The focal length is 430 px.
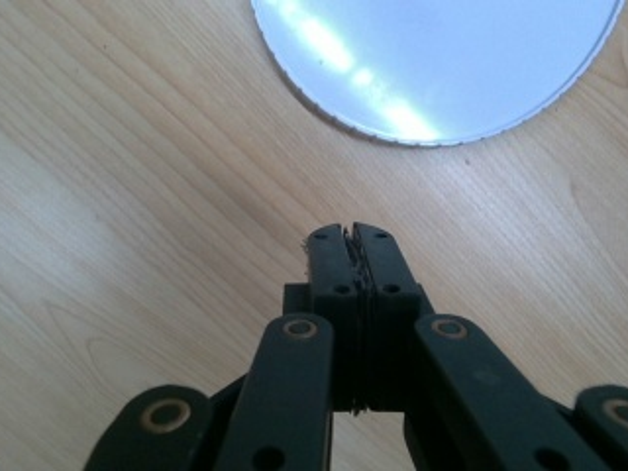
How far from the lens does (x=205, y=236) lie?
0.714 ft

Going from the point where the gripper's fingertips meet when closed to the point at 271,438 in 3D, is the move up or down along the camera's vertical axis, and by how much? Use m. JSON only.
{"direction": "down", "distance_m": 0.017}

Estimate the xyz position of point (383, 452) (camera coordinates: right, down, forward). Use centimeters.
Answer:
(3.9, 12.0, 23.6)

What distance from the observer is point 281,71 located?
20.5 cm

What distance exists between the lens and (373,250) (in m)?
0.099

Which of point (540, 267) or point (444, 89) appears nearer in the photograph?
point (444, 89)

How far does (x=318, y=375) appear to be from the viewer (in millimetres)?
61

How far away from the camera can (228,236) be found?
0.217 metres

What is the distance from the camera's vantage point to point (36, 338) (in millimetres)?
229

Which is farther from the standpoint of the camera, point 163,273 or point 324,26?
point 163,273

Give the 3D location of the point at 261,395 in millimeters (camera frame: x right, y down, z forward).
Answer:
(-7, 21, 57)

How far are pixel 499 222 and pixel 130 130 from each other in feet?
0.620

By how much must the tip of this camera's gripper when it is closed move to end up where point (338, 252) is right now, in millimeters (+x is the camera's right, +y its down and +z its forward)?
(-2, -3, -12)

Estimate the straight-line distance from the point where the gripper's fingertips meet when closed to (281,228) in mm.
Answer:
107

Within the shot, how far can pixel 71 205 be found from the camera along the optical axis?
8.52 inches

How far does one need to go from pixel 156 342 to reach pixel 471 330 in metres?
0.196

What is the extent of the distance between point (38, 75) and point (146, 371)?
0.161 m

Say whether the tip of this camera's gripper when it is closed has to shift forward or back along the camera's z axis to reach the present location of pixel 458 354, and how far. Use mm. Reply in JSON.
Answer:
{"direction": "back", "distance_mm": 48}

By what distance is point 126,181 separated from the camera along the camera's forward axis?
0.214 m

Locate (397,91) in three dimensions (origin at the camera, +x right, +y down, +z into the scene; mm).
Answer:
(38, -66, 196)

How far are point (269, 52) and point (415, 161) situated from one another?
88mm

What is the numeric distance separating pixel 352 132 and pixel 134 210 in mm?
117

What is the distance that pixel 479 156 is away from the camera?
20.8cm

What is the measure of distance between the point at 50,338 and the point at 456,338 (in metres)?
0.233

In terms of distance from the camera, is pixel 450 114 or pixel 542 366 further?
pixel 542 366
